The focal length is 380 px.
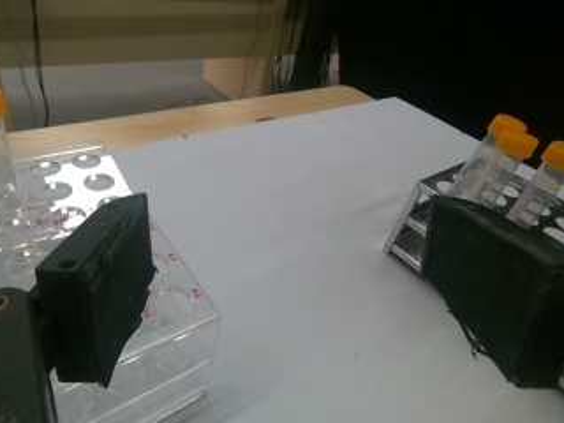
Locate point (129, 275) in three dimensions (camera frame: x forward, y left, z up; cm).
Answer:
(7.8, 3.2, -1.4)

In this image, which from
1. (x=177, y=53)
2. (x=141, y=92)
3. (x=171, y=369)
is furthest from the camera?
(x=141, y=92)

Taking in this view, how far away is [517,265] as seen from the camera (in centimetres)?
7.5

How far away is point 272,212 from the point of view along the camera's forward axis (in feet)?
1.13

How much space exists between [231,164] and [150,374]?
25.3 centimetres

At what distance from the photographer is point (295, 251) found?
312 millimetres

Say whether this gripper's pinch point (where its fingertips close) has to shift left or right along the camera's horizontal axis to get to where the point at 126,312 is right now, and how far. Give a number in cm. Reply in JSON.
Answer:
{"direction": "left", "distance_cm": 3.2}

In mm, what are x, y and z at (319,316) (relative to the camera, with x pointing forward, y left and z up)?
(266, -25, -72)

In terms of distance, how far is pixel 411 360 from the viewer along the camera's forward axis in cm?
25.6

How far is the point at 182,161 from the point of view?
0.38m

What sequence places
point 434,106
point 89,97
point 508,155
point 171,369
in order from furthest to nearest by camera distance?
point 89,97
point 434,106
point 508,155
point 171,369

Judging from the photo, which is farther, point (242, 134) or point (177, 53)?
point (177, 53)

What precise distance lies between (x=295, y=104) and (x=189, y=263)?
1.280 ft

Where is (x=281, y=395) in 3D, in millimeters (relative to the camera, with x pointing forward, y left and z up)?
(216, 1, -104)

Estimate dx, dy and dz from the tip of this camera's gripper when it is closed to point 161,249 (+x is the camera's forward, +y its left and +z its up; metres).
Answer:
(0.076, 0.061, -0.017)

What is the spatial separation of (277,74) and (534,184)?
1.75m

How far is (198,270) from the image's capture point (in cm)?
27.3

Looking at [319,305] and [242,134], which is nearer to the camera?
[319,305]

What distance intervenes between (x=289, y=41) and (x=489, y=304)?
193.9 centimetres

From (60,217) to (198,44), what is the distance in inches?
61.89

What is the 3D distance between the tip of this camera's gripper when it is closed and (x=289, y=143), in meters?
0.35

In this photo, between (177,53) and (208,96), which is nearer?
(177,53)

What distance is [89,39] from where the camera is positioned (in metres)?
1.31

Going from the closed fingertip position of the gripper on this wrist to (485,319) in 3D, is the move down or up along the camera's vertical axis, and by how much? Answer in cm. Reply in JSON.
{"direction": "down", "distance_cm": 2.1}

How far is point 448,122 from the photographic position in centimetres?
123.8

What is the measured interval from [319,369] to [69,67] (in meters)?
2.41

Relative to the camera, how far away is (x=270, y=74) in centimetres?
187.5
